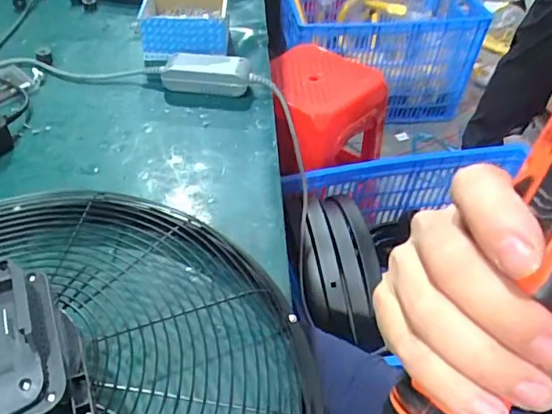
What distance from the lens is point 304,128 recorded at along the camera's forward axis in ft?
3.49

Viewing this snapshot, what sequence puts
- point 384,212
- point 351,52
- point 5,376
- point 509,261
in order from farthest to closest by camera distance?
1. point 351,52
2. point 384,212
3. point 5,376
4. point 509,261

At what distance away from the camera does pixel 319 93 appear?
1.14 meters

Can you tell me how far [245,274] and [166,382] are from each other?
13.1 cm

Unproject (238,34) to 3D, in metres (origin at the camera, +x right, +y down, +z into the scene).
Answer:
(-0.063, -0.279, 0.794)

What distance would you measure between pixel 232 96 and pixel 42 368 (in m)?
0.48

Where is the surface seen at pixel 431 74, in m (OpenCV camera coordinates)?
(0.491, -0.423, 1.662)

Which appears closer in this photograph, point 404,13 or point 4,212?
point 4,212

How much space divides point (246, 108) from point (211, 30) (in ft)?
0.44

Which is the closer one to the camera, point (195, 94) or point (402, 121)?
point (195, 94)

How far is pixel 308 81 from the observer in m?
1.16

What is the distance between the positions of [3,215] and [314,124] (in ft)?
2.44

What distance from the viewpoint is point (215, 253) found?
0.49 metres

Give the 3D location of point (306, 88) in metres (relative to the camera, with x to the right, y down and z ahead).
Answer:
(0.065, -0.271, 1.141)

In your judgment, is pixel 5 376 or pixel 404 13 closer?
pixel 5 376

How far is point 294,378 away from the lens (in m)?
0.40

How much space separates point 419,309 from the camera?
0.20 meters

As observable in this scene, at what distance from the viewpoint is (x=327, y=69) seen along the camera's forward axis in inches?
47.73

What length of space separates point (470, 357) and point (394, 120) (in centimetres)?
162.7

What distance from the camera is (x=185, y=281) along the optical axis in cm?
47.1

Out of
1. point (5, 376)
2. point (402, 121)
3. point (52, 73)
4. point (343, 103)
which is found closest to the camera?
point (5, 376)

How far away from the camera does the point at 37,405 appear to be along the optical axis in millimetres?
268

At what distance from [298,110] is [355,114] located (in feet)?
0.49
